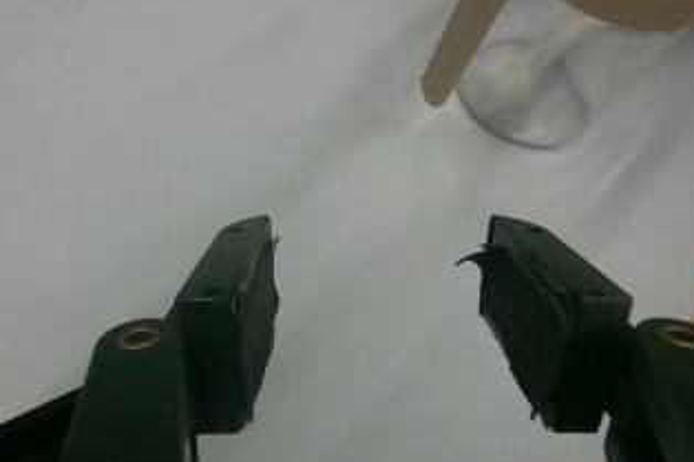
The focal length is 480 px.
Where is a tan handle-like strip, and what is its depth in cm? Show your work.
Pixel: (469, 34)
Edge pixels: (443, 35), (474, 53)
Span in the image = √((474 − 443)² + (53 − 35)²) = 36 px
Actual span ≈ 1.5 cm
Distance from the camera = focal length × actual span / span in the image = 480 × 1.5 / 36 = 20.0 cm
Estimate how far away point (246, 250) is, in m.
0.091
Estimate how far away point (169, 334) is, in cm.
7.3
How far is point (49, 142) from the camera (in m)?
0.205
